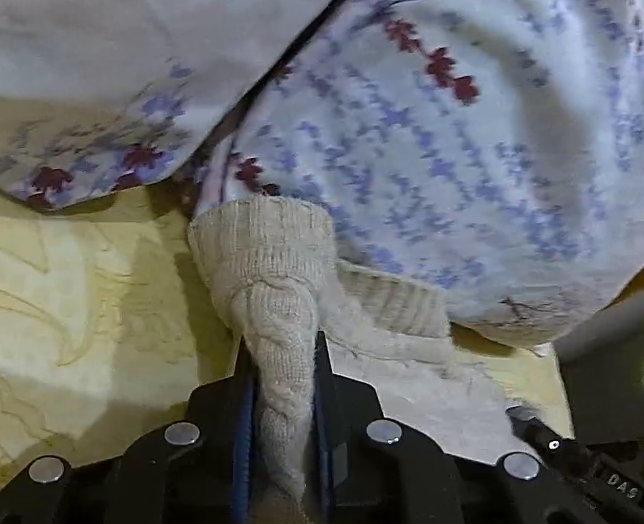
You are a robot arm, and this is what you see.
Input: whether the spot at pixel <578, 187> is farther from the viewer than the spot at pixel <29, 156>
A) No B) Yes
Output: B) Yes
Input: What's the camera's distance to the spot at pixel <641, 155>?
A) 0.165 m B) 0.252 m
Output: A) 0.165 m
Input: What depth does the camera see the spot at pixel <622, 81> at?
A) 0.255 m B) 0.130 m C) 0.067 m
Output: B) 0.130 m
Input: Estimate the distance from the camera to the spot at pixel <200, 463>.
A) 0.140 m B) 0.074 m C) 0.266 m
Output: B) 0.074 m
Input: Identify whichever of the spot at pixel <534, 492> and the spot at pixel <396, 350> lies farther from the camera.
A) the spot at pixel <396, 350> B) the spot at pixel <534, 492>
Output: A) the spot at pixel <396, 350>
